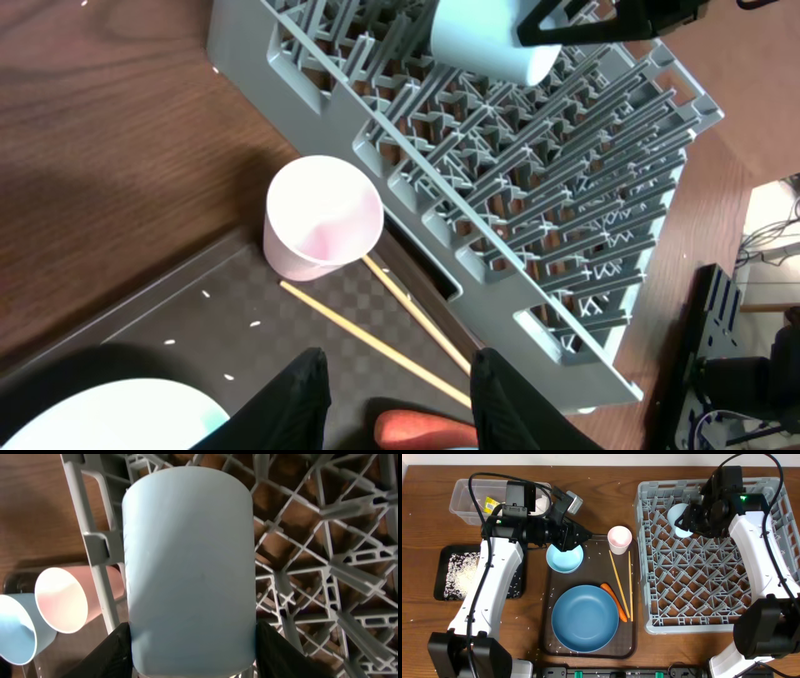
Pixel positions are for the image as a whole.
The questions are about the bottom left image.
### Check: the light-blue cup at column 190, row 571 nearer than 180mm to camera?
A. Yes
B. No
A. Yes

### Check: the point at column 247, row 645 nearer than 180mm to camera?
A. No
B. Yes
B. Yes

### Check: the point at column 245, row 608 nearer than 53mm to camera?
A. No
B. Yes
A. No

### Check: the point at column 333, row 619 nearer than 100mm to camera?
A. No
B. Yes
A. No

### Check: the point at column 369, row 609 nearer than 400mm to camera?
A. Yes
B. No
A. Yes

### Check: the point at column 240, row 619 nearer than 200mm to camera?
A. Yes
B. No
A. Yes

